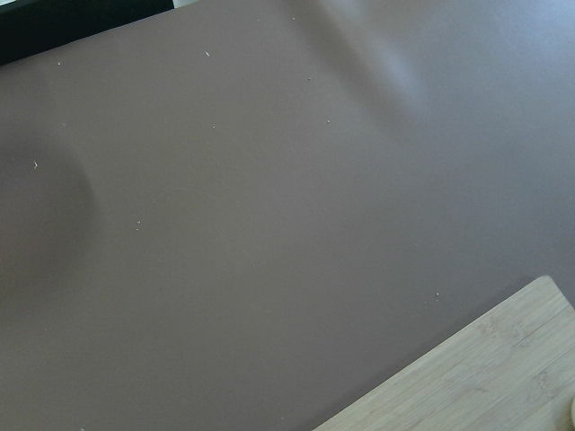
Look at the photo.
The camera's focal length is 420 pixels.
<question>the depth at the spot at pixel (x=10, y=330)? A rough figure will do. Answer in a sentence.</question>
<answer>The camera depth at the spot at pixel (x=10, y=330) is 0.35m.</answer>
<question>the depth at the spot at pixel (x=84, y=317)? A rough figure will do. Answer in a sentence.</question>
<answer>The camera depth at the spot at pixel (x=84, y=317) is 0.36m.</answer>
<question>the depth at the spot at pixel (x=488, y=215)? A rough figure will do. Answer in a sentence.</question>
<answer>The camera depth at the spot at pixel (x=488, y=215) is 0.45m.</answer>
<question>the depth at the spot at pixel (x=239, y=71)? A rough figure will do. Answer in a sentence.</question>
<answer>The camera depth at the spot at pixel (x=239, y=71) is 0.46m.</answer>
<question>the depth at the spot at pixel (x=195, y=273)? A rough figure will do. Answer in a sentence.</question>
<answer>The camera depth at the spot at pixel (x=195, y=273) is 0.39m.</answer>
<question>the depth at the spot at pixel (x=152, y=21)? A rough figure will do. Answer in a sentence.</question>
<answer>The camera depth at the spot at pixel (x=152, y=21) is 0.47m.</answer>
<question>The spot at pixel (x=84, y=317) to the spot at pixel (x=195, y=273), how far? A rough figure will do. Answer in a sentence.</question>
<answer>The distance of the spot at pixel (x=84, y=317) from the spot at pixel (x=195, y=273) is about 0.10m.</answer>
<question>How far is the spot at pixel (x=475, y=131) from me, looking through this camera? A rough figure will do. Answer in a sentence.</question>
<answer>Looking through the camera, the spot at pixel (x=475, y=131) is about 0.48m away.</answer>
